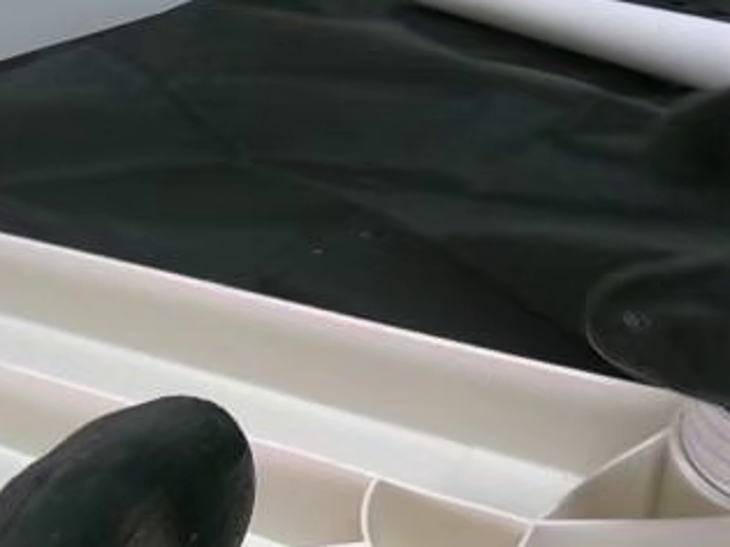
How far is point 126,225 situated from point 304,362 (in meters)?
0.15

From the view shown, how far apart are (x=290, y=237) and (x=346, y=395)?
0.13m

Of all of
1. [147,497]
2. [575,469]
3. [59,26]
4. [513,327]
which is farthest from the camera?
[59,26]

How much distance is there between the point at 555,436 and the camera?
203mm

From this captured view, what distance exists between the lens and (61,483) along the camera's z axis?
7.5 centimetres

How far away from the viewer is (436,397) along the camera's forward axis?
21.5cm

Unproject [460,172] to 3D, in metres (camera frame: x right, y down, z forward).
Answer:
(0.040, -0.041, 0.394)

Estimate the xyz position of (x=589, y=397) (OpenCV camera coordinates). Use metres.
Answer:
(0.049, 0.027, 0.197)

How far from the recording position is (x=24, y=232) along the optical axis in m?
0.36

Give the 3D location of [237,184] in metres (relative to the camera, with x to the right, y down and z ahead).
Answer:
(-0.050, -0.034, 0.387)

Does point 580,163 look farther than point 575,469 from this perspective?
Yes

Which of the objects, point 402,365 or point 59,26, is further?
point 59,26

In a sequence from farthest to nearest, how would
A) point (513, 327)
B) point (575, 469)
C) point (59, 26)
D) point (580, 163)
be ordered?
point (59, 26) > point (580, 163) > point (513, 327) > point (575, 469)

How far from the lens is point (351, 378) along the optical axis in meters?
0.23

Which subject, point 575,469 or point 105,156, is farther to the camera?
point 105,156

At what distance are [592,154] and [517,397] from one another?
0.23 metres

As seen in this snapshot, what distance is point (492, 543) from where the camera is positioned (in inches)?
6.93

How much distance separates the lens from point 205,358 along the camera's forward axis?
0.799ft

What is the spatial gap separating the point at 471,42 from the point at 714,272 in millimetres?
435

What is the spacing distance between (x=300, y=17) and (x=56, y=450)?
1.755 feet

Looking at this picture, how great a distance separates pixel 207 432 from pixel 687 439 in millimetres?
119

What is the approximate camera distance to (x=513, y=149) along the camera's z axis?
0.42m

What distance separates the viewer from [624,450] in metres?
0.19
